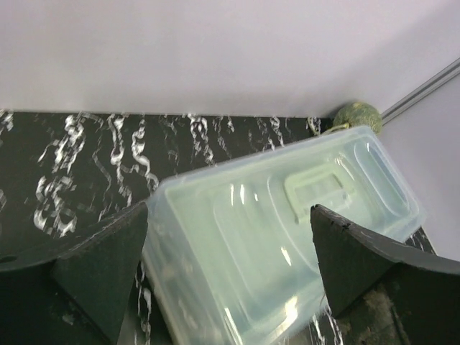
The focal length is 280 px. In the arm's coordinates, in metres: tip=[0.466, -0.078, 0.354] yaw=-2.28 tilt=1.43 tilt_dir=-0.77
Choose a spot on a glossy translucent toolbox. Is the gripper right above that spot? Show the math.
Glossy translucent toolbox: at (231, 261)
Where the gripper would land: (136, 295)
Gap right in the picture ≈ 0.066 m
Gap up in the picture ≈ 0.013 m
Picture right, in the arm's axes = (cos(yaw), sin(yaw)) = (cos(-2.28), sin(-2.28)) = (-0.651, -0.759)
Picture up, in the arm's axes = (-sin(yaw), cos(yaw)) = (0.759, -0.651)
Move = gap right × picture right + gap up × picture up = 0.066 × (-0.651, -0.759) + 0.013 × (0.759, -0.651) = (-0.033, -0.059) m
Target = tip + move = (0.466, -0.078) + (-0.033, -0.059) = (0.433, -0.137) m
Distance to move = √((-0.033)² + (-0.059)²) = 0.068 m
Lined up (within 0.02 m)? 0.068 ≥ 0.02, so no
